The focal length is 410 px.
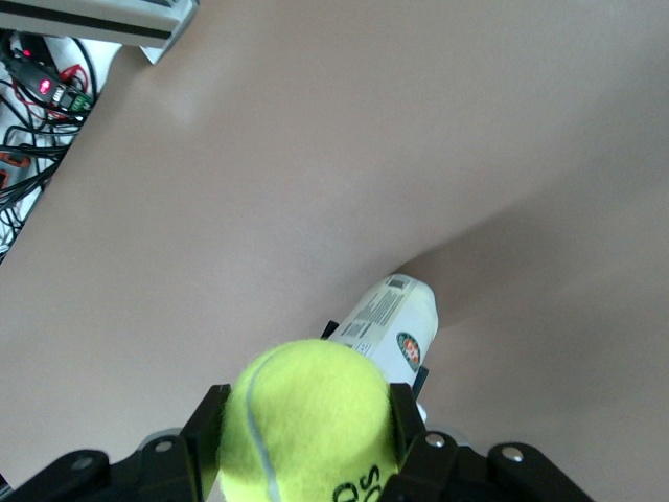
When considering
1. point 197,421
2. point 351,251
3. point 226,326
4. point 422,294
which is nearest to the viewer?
point 197,421

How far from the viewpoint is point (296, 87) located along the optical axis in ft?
1.170

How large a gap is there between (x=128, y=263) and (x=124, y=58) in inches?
9.07

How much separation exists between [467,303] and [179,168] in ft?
1.039

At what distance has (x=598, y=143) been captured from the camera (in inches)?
11.38

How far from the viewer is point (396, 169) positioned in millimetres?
348

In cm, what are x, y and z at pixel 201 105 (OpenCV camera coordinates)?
(-13.1, -14.3, 39.0)

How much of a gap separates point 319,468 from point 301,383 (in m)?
0.024

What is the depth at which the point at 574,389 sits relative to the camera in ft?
1.153

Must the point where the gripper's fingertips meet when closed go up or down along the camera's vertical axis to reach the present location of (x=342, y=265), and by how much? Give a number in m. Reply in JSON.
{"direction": "up", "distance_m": 0.048}

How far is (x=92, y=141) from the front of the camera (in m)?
0.458

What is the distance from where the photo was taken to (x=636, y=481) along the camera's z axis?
356 mm

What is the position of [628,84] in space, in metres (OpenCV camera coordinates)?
(0.198, -0.114, 0.272)

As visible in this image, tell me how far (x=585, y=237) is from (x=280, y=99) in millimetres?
280

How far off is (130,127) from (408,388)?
1.372 ft

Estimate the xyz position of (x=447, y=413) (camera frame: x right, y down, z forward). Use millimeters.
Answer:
(110, 159, 399)

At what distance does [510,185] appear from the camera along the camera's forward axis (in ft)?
1.049

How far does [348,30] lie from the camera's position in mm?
328

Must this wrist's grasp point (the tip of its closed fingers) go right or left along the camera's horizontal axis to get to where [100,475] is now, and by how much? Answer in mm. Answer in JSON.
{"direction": "left", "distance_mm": 49}

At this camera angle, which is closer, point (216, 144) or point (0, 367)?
point (216, 144)

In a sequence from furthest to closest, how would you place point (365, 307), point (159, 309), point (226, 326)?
point (159, 309) → point (226, 326) → point (365, 307)

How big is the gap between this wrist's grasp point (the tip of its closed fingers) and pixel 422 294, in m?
0.169

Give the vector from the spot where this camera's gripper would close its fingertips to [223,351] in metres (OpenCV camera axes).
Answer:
(-0.123, 0.057, 0.312)

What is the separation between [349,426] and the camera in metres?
0.118

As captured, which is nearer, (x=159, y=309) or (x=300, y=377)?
(x=300, y=377)

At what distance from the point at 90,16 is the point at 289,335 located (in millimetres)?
327

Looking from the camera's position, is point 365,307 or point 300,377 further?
point 365,307
